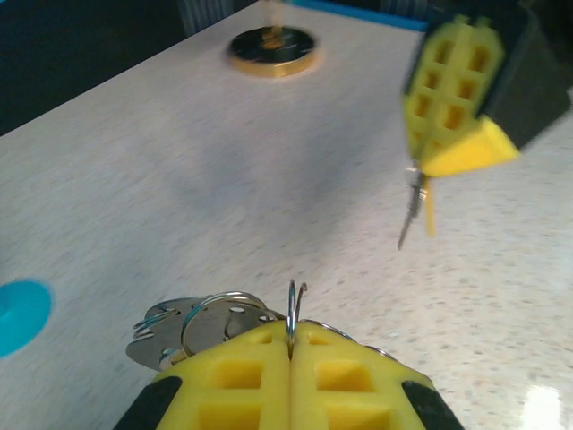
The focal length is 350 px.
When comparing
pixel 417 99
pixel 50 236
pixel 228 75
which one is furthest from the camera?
pixel 228 75

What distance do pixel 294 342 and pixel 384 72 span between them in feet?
1.86

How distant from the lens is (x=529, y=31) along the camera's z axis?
0.12m

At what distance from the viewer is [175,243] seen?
0.35m

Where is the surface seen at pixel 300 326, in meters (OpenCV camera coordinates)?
(0.003, 0.028, 0.086)

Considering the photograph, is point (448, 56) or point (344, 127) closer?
point (448, 56)

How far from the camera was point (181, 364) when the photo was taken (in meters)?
0.07

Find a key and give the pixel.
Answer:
(412, 210)

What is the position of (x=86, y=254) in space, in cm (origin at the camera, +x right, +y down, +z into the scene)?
(-20.2, 4.1, 34.9)

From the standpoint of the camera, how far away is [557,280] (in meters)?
0.31

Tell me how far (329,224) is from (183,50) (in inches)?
19.00

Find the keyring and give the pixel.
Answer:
(291, 309)

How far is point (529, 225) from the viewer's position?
13.65 inches

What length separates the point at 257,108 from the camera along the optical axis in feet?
1.66

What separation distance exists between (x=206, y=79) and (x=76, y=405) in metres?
0.48

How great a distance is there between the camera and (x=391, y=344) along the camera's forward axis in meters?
0.28

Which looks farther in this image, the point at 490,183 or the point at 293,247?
the point at 490,183

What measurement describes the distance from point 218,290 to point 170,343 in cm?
20.0

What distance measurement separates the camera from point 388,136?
45.0cm
